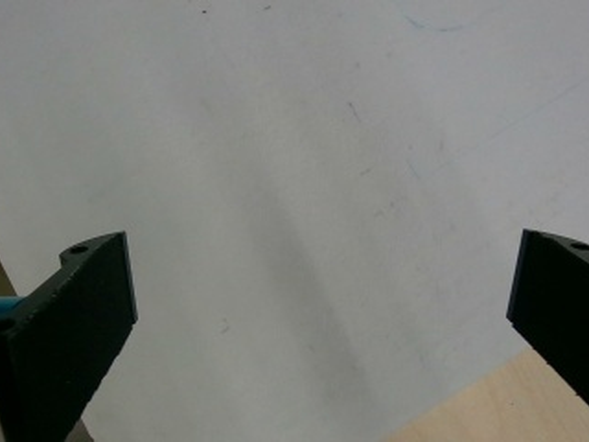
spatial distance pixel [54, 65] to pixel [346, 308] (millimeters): 241
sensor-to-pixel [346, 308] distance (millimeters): 246
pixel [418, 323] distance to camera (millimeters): 248
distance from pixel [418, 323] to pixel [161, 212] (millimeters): 172
